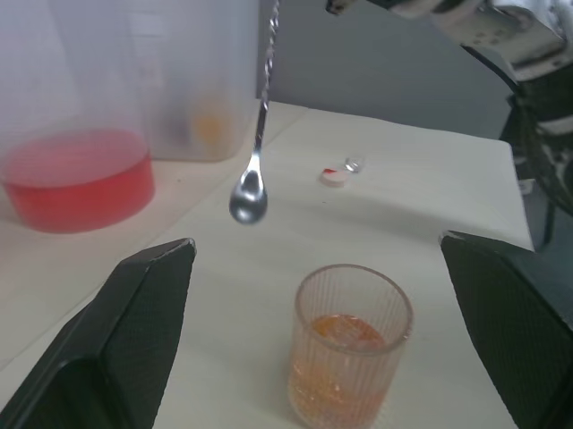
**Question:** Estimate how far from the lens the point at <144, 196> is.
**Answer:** 43 cm

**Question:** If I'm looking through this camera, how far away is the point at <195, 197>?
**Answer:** 47 cm

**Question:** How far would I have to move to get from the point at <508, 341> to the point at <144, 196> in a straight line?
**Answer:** 42 cm

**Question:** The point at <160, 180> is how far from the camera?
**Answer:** 50 cm

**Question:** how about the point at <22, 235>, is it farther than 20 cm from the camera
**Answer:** yes

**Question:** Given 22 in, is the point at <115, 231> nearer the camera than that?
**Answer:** yes

